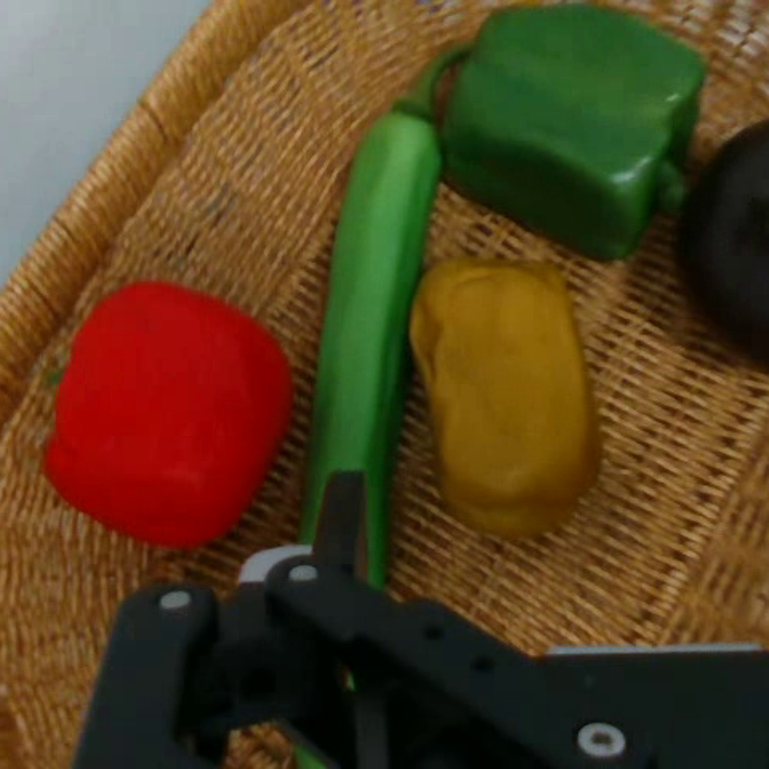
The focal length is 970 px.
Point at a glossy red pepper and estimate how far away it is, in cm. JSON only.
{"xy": [162, 409], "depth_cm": 27.1}
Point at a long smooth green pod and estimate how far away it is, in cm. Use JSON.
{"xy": [369, 321], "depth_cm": 31.6}
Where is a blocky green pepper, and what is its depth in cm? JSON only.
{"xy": [579, 120], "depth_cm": 30.4}
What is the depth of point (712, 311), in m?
0.299
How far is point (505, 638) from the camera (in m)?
0.310
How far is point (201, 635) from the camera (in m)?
0.122
